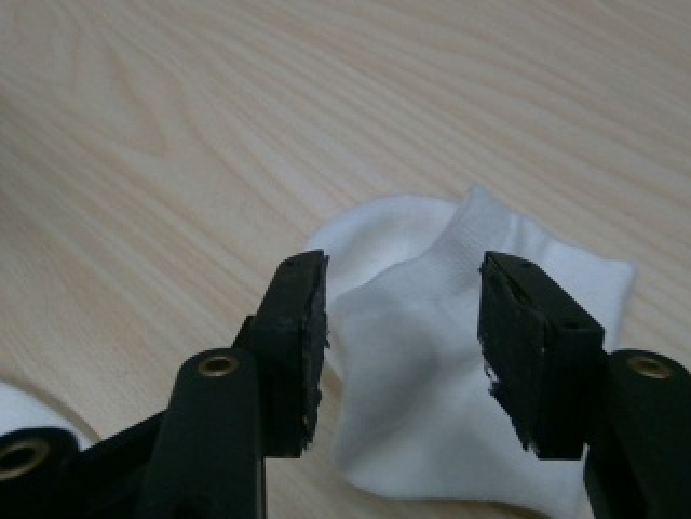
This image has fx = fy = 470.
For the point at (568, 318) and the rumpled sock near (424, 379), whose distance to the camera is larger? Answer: rumpled sock near (424, 379)
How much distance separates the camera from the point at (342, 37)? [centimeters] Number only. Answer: 20.7
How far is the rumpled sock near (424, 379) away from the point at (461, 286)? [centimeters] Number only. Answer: 3.1
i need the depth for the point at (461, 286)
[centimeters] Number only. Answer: 13.8
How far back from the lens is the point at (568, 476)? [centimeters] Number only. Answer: 12.5
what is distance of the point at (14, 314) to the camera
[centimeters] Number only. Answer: 16.0
